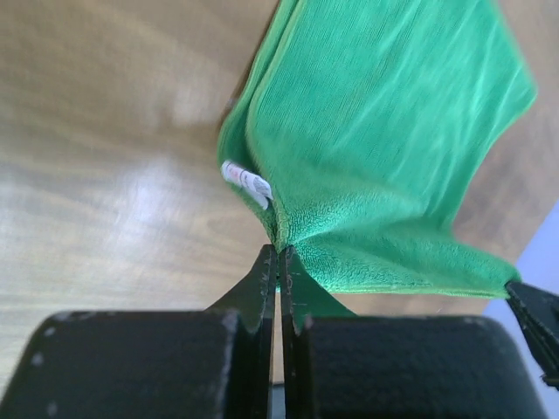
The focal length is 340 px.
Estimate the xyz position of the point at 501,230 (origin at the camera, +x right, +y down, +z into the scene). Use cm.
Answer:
(32.3, 3.4, 49.2)

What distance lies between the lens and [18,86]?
0.139 m

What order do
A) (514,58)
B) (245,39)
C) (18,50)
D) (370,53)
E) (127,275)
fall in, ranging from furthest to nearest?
1. (514,58)
2. (370,53)
3. (127,275)
4. (245,39)
5. (18,50)

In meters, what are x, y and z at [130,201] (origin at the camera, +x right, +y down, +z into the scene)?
(-0.082, -0.004, 0.185)

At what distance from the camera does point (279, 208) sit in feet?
0.527

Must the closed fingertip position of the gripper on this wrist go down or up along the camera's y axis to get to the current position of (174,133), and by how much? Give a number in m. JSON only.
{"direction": "up", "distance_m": 0.058}

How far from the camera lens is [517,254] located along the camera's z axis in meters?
0.584

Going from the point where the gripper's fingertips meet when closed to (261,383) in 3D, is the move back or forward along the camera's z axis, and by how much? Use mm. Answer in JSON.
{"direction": "back", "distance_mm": 90}

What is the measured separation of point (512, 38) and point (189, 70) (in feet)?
0.993

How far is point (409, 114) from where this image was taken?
10.87 inches

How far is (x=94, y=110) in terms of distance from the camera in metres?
0.157

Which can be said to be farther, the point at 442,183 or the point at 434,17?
the point at 442,183

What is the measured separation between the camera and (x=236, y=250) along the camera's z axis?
24.0cm

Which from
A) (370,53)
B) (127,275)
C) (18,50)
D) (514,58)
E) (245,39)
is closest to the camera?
(18,50)

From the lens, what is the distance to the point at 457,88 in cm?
29.4

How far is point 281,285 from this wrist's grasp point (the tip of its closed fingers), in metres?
0.051

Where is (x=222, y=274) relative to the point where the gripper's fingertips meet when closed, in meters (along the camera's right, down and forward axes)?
(-0.040, 0.029, 0.093)

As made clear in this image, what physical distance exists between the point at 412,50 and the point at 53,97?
0.228 meters

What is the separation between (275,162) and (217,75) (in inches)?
2.24

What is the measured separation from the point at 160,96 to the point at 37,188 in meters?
0.072

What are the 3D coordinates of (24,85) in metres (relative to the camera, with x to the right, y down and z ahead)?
(-0.106, -0.051, 0.140)

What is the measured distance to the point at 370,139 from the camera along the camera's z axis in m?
0.263

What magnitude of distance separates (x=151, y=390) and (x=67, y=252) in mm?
179

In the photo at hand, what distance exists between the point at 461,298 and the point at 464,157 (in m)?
0.274

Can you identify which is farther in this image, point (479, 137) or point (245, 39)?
point (479, 137)

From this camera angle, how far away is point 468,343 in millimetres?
32

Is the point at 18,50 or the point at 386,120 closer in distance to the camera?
the point at 18,50
